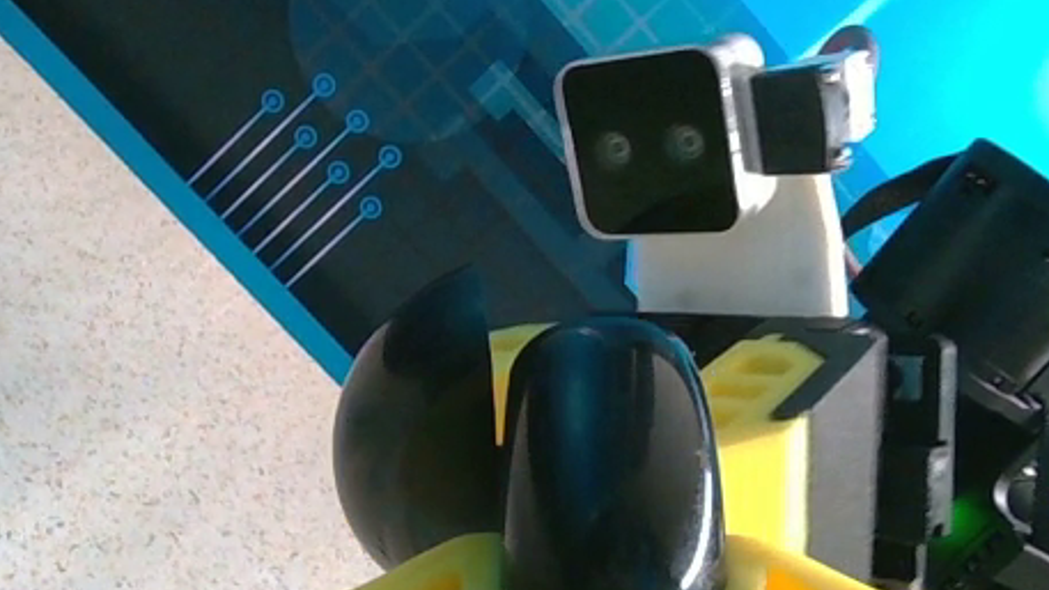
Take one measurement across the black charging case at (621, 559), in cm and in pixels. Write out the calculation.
Actual size ≈ 1.8 cm
Opposite edges: (506, 559), (724, 559)
Apparent size = 724 - 506 = 218 px
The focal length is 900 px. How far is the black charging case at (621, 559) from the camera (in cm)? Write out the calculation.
Distance from the camera = focal length · actual size / apparent size = 900 · 1.8 / 218 = 7.4 cm
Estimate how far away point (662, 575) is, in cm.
7.0
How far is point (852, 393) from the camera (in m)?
0.146
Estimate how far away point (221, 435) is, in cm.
51.0
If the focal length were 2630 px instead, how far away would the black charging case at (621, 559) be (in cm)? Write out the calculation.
Distance from the camera = focal length · actual size / apparent size = 2630 · 1.8 / 218 = 21.7 cm
